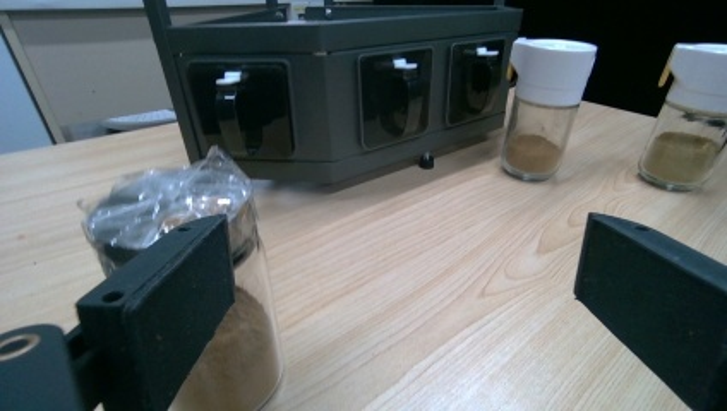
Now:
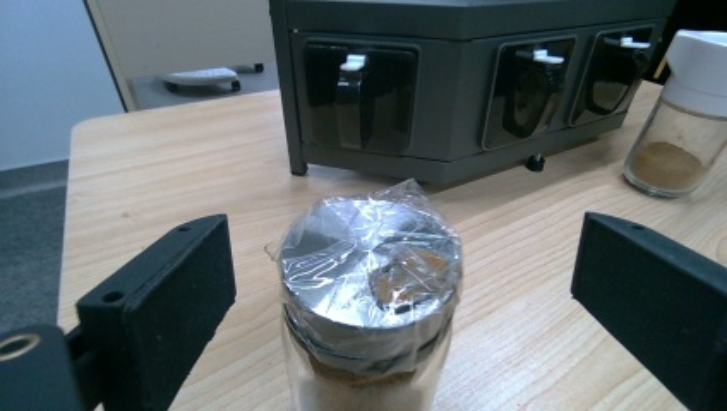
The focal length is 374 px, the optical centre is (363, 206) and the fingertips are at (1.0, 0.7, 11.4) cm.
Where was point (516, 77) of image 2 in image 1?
[385, 84]
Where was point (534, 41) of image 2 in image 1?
[391, 52]
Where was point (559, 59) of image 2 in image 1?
[414, 65]
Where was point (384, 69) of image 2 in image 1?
[259, 82]
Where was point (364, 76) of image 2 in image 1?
[240, 89]
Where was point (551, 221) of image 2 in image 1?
[432, 208]
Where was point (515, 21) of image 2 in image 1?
[370, 35]
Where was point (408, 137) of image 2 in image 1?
[292, 142]
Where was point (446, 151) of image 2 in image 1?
[329, 152]
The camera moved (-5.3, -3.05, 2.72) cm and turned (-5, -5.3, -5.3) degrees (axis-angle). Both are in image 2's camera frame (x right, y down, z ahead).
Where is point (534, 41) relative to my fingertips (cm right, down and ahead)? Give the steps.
Match in image 1: (391, 52)
Lens distortion: small
With the camera's turn undone = (391, 52) rotated by (5, 5.3, 5.3) degrees = (445, 15)
Disparity in x = 445 − 534 = -89 px
Pixels from centre = 445 − 363 = 82 px
Depth = (focal length × move right − pixels from centre × move ahead) / disparity = (374 × (-5.3) − 82 × 2.72) / (-89) = (-1982.2 − 223.04) / (-89) = -2205.24 / (-89) = 24.8 cm
Right of the camera = (x − centre x) × depth / focal length = (534 − 363) × 24.8 / 374 = 11.3 cm
Down from the camera = (y − centre y) × depth / focal length = (41 − 206) × 24.8 / 374 = -10.9 cm
Offset = (right, down, depth) − fingertips = (11.3, -10.9, 24.8) − (1.0, 0.7, 11.4) = (10.3, -11.6, 13.4) cm
Is that point where the fingertips would close? no
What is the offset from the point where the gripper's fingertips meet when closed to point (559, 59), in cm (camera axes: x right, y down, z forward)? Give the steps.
Match in image 1: (414, 65)
Lens distortion: small
With the camera's turn undone = (414, 65) rotated by (5, 5.3, 5.3) degrees = (468, 31)
Disparity in x = 468 − 559 = -91 px
Pixels from centre = 468 − 363 = 105 px
Depth = (focal length × move right − pixels from centre × move ahead) / disparity = (374 × (-5.3) − 105 × 2.72) / (-91) = (-1982.2 − 285.6) / (-91) = -2267.8 / (-91) = 24.9 cm
Right of the camera ≈ 13.2 cm
Down from the camera ≈ -9.9 cm
Offset = (right, down, depth) − fingertips = (13.2, -9.9, 24.9) − (1.0, 0.7, 11.4) = (12.2, -10.6, 13.5) cm
Is that point where the fingertips would close? no
